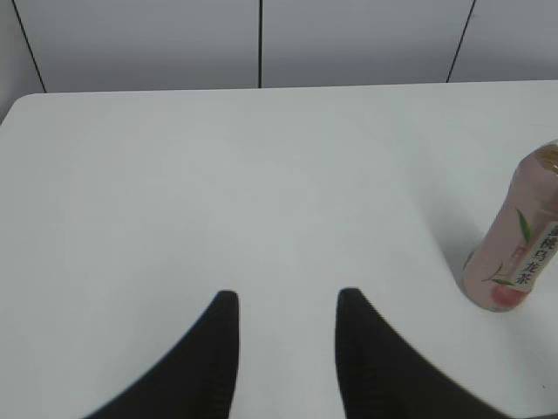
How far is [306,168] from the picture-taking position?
23.50 inches

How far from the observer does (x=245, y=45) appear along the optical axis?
779 mm

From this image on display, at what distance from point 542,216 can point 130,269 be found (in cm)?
39.5

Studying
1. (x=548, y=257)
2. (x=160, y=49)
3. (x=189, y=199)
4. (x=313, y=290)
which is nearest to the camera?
(x=548, y=257)

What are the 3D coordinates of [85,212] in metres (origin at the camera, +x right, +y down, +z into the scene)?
(-0.233, 0.021, 0.521)

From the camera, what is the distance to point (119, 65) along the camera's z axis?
30.94 inches

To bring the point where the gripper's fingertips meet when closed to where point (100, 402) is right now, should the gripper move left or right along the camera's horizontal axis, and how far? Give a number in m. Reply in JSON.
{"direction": "left", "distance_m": 0.152}

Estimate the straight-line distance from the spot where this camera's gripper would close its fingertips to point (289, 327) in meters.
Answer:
0.31

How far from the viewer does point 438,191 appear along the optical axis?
570 mm

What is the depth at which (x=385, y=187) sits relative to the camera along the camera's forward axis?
1.878 feet

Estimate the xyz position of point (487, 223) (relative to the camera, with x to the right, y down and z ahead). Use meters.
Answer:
(0.256, 0.035, 0.530)

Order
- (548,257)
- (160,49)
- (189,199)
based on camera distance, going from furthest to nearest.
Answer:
1. (160,49)
2. (189,199)
3. (548,257)

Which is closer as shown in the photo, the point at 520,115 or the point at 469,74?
the point at 520,115

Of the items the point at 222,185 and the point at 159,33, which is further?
the point at 159,33

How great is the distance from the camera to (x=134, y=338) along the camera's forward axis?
0.41 m

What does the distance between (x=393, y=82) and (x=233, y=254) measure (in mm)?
548

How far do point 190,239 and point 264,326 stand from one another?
5.48 inches

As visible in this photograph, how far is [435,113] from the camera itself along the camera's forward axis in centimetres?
71.1

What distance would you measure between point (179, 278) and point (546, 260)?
1.159ft

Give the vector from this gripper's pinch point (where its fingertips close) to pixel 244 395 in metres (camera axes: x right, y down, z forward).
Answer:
(-0.032, 0.136, 0.250)

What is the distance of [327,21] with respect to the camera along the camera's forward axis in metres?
0.76

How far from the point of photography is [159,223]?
51.2cm

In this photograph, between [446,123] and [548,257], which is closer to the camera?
[548,257]

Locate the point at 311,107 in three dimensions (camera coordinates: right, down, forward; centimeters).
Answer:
(5.4, -14.5, 71.2)

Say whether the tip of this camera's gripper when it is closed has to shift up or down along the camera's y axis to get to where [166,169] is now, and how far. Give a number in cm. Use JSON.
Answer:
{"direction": "up", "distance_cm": 7.0}

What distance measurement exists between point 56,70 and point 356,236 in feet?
2.07

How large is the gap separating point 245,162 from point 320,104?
200mm
